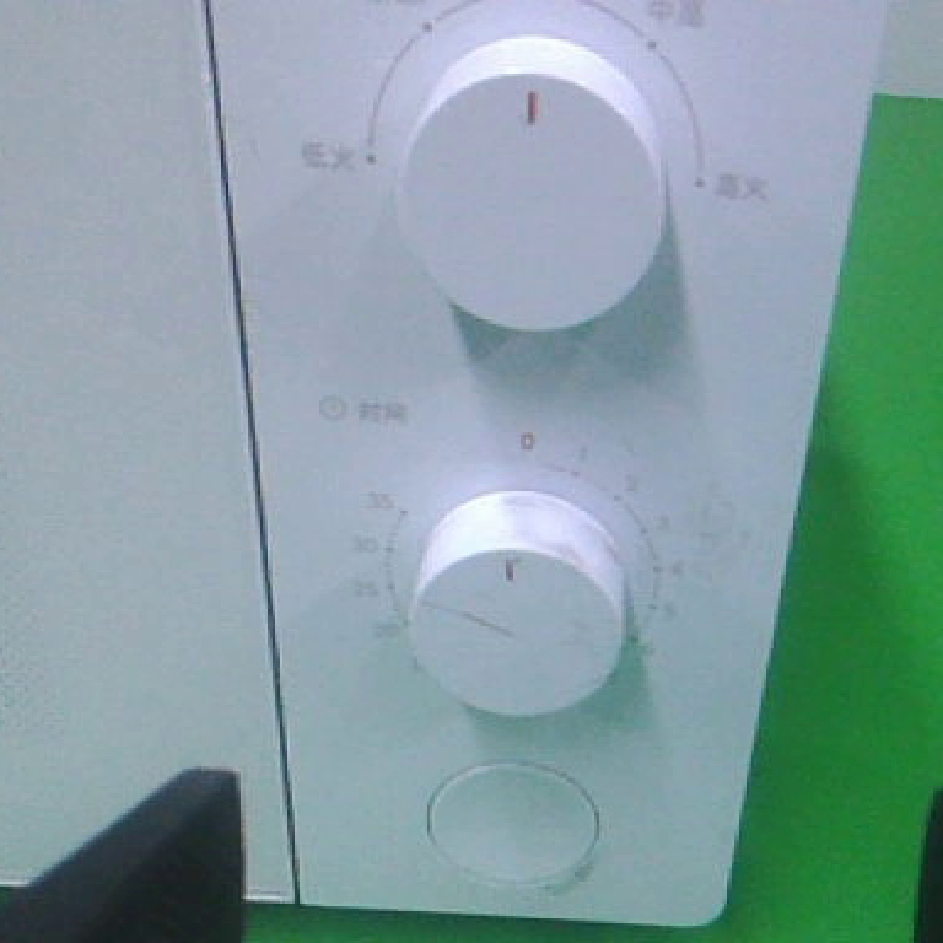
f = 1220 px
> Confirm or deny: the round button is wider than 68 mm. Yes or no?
No.
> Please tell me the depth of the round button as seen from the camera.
Looks like 252 mm.
